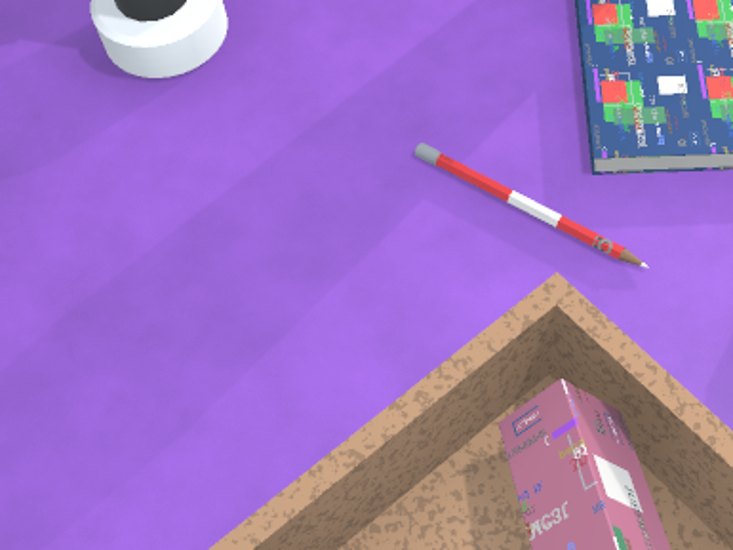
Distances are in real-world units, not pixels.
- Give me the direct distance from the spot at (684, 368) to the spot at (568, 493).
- It's about 135 mm.
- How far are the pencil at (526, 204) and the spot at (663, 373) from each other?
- approx 162 mm
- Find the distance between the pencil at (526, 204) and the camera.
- It's 616 mm away.
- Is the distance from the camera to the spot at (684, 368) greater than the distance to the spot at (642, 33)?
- nope
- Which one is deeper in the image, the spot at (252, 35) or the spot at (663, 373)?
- The spot at (252, 35) is farther.
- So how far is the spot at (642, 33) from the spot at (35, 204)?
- 367 mm
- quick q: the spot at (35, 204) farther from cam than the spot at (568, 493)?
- yep
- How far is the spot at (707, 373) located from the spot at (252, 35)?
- 348 mm
